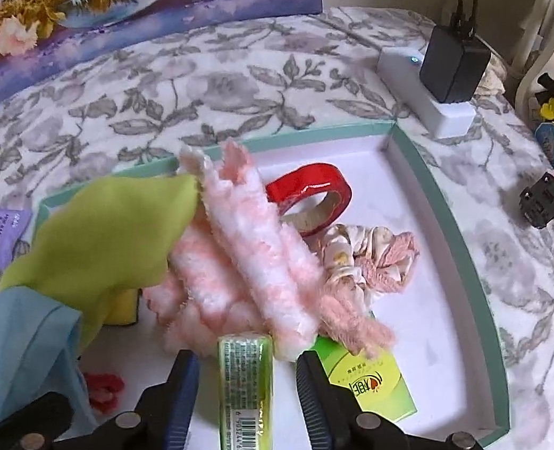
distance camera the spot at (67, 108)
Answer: Looking through the camera, the spot at (67, 108) is about 32.6 cm away.
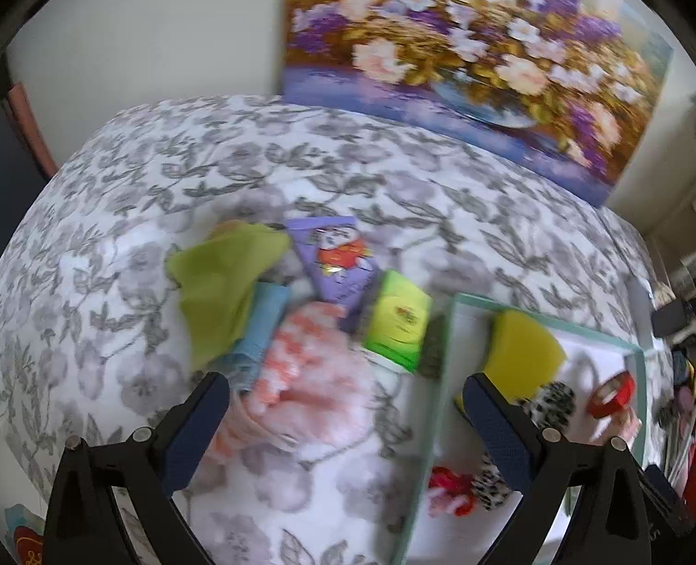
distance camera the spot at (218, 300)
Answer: Looking through the camera, the spot at (218, 300) is about 19.4 cm away.
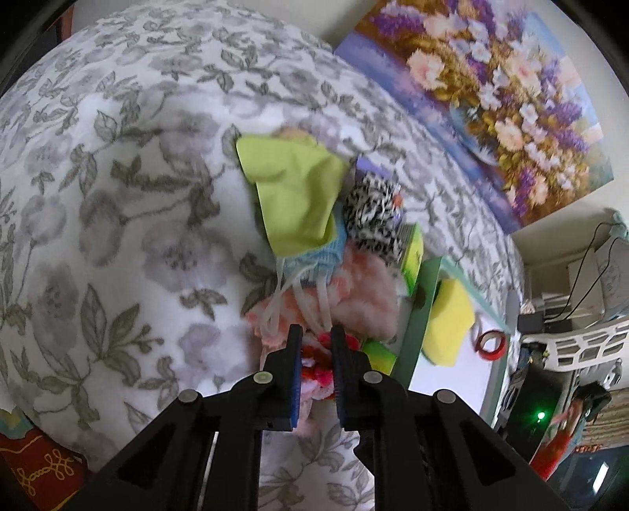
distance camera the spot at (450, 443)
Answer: Looking through the camera, the spot at (450, 443) is about 4.5 cm away.
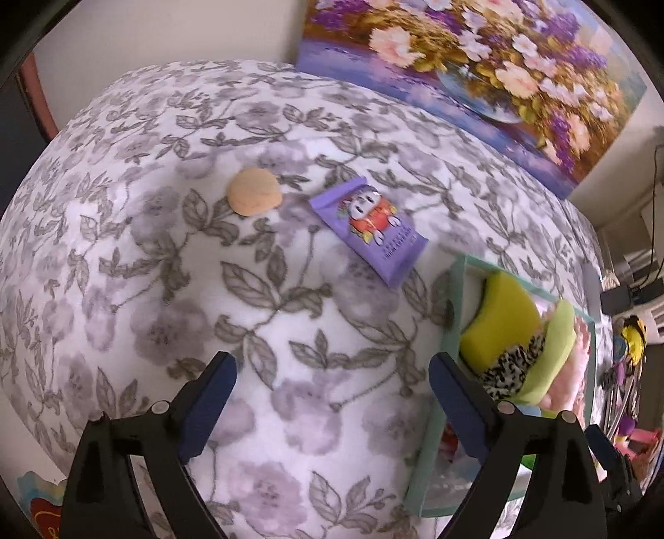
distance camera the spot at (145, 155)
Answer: Looking through the camera, the spot at (145, 155) is about 22.3 cm away.
